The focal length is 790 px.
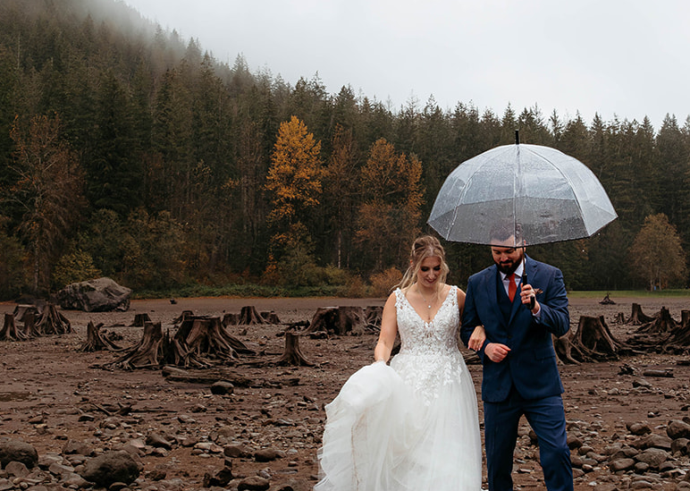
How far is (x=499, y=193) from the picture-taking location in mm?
5695

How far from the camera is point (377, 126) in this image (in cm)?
7684

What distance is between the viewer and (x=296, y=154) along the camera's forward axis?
221 feet

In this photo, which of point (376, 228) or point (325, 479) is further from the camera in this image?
point (376, 228)

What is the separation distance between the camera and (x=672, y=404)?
479 inches

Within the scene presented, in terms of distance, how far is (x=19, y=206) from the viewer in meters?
64.8

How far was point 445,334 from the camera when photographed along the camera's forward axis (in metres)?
5.90

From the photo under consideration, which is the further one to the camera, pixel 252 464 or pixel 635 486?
pixel 252 464

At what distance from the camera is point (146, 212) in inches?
2568

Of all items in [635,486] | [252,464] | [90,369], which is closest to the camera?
[635,486]

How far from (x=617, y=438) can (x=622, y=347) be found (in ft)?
35.9

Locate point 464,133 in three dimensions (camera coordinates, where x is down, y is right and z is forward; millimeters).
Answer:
(-11184, 12006, 77561)

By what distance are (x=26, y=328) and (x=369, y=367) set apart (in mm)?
26305

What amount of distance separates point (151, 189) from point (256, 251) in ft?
34.7

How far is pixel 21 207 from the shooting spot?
6469 cm

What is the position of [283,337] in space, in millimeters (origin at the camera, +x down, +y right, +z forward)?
(3069, -1969, 26841)

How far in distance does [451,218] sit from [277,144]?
62853mm

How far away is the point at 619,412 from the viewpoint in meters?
11.6

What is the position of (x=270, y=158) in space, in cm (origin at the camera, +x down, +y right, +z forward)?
(-807, -672, 7424)

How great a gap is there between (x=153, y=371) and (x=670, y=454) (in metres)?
12.6

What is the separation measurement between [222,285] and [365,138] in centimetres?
2250

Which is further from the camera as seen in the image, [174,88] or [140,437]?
[174,88]

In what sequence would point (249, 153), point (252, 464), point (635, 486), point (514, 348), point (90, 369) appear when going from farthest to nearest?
point (249, 153)
point (90, 369)
point (252, 464)
point (635, 486)
point (514, 348)
